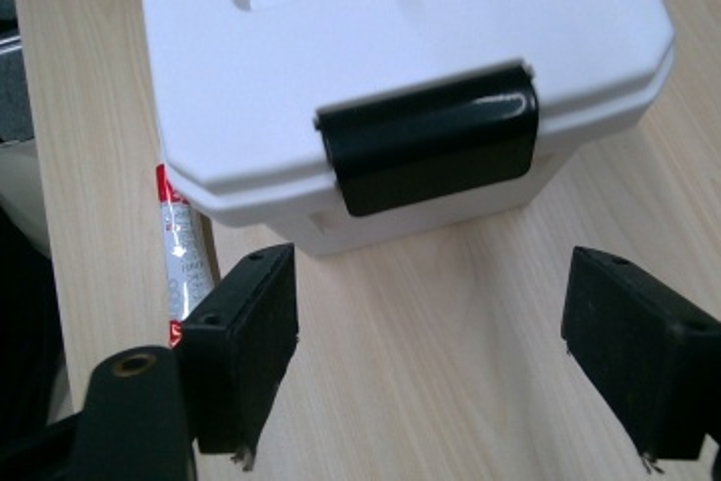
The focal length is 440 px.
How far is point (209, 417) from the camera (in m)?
0.070
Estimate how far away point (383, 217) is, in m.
0.222
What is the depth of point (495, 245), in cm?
27.4
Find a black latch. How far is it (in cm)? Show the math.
Pixel: (433, 141)
Opposite edges: (332, 164), (537, 115)
Apparent size = √((537 - 332)² + (164 - 115)²) = 211 px
Physical size ≈ 6.6 cm
Distance = focal length · physical size / apparent size = 440 · 6.6 / 211 = 13.8 cm
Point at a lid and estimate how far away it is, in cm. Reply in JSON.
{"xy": [259, 61], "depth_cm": 14.4}
